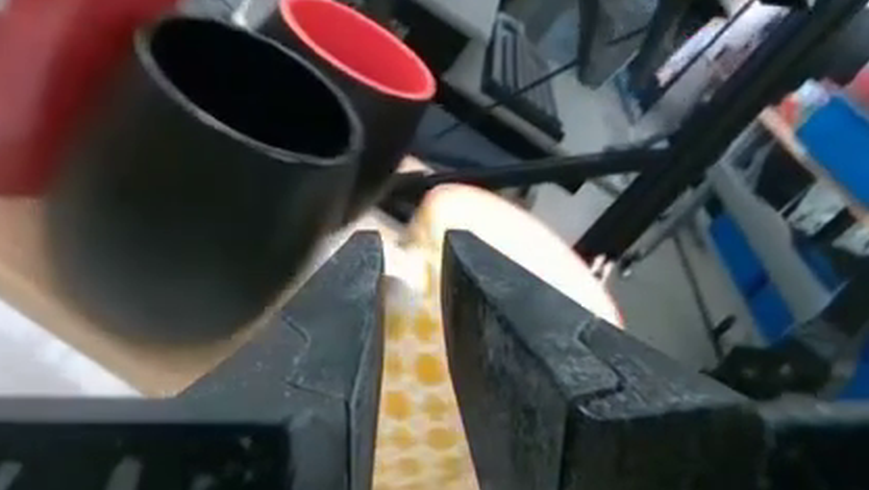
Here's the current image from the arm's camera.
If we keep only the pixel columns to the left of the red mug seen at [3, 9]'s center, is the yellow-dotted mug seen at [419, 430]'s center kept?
no
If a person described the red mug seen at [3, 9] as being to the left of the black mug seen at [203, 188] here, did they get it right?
yes
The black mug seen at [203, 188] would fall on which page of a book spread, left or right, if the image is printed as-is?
left
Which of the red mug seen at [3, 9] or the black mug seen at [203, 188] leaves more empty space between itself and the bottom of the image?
the red mug
